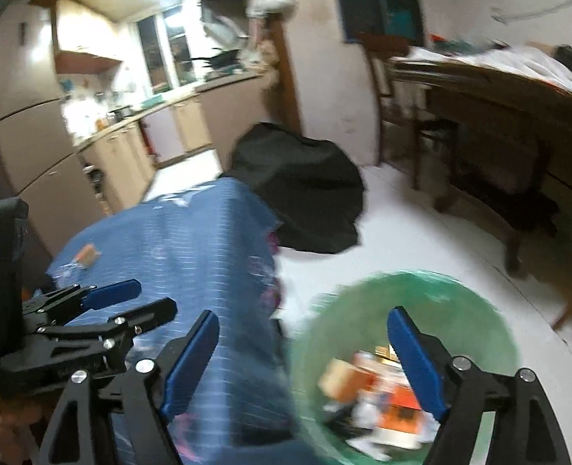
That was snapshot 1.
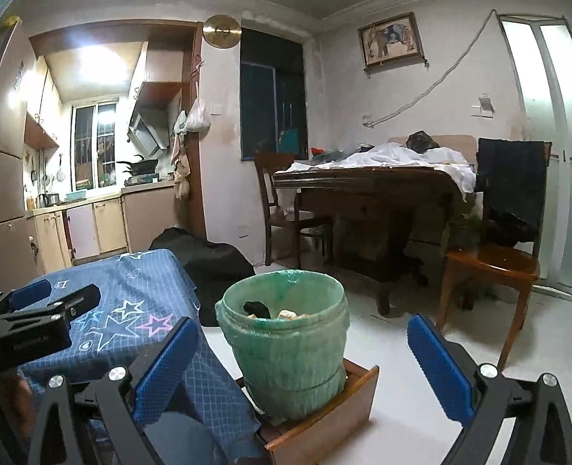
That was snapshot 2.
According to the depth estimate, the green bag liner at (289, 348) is 37.7 centimetres from the camera.
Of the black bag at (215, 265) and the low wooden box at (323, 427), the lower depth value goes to the low wooden box.
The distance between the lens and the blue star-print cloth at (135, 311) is 39.6 centimetres.
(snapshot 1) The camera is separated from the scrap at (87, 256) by 40.5 centimetres.
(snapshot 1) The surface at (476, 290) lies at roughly 71.5 centimetres from the camera.
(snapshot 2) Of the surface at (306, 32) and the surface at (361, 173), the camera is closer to the surface at (361, 173).
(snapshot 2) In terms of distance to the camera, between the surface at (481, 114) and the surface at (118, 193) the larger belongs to the surface at (118, 193).
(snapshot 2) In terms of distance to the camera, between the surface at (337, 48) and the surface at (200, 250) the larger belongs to the surface at (337, 48).
